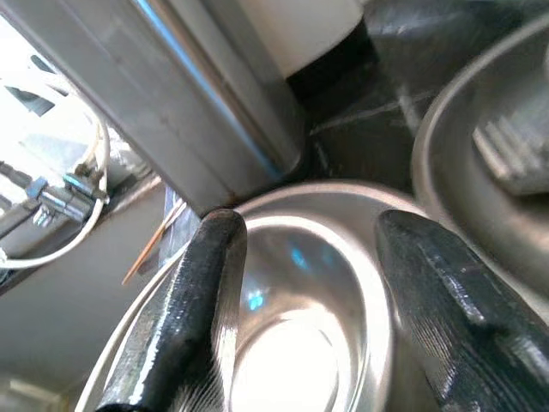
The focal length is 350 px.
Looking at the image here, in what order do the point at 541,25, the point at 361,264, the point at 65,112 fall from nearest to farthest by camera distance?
1. the point at 361,264
2. the point at 541,25
3. the point at 65,112

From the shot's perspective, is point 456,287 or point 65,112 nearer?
point 456,287

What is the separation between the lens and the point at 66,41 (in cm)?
19.3

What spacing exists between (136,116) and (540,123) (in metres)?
0.222

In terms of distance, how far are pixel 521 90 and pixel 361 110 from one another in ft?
0.410

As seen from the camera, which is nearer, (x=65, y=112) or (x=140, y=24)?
(x=140, y=24)

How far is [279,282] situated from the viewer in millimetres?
163

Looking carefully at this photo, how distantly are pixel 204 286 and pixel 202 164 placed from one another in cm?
18.5

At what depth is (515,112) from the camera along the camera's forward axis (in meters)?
0.163

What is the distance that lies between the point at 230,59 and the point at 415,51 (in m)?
0.184

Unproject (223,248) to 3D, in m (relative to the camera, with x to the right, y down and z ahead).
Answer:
(-0.011, 0.010, 0.074)

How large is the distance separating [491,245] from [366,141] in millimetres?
133

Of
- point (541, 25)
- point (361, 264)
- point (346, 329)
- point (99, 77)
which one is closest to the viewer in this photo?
point (361, 264)

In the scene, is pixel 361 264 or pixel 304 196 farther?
pixel 304 196

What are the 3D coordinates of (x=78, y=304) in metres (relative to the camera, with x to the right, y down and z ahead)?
(-0.310, 0.162, 0.531)

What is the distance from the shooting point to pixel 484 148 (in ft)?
0.521

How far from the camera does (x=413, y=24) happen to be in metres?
0.339

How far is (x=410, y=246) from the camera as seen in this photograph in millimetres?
76

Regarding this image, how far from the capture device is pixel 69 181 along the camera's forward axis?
311 millimetres

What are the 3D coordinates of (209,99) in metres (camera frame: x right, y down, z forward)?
(-0.041, -0.063, 0.210)

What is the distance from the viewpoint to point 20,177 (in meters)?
0.296

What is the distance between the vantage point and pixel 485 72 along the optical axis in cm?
17.3

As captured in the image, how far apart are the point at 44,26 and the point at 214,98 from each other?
0.101 metres
